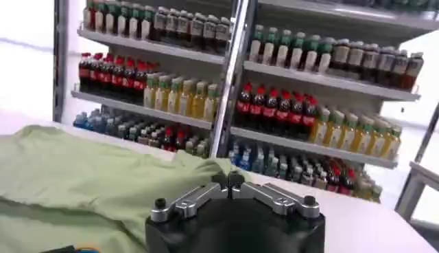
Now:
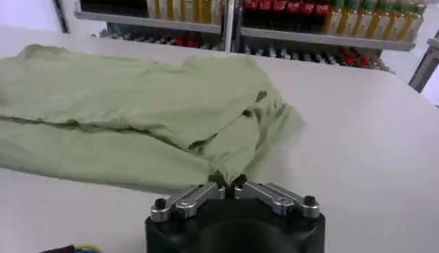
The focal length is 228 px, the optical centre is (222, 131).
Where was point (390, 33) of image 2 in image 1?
[372, 150]
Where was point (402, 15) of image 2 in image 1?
[381, 135]
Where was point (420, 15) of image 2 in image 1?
[397, 138]
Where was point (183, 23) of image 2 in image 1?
[176, 116]
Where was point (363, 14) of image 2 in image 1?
[346, 130]
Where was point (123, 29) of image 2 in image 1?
[115, 112]
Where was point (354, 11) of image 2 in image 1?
[338, 126]
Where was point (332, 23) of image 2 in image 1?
[318, 134]
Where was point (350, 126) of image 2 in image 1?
out of view
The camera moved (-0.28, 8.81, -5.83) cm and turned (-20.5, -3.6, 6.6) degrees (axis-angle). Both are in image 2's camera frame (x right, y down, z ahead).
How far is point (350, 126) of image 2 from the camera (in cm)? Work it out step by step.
In image 1: out of view, so can't triangulate
Depth by eye ≈ 35.7 cm
